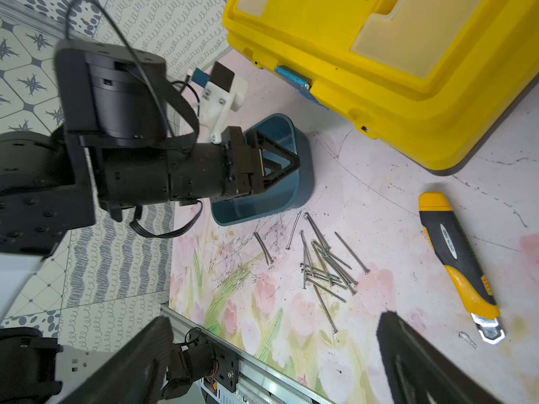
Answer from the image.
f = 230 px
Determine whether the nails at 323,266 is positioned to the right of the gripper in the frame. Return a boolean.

true

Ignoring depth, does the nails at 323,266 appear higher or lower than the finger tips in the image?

higher

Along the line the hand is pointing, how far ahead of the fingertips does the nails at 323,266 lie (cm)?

roughly 22.9 centimeters

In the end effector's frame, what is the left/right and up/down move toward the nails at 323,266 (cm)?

right by 8.4 centimeters, down by 17.7 centimeters

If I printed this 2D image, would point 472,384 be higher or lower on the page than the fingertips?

lower

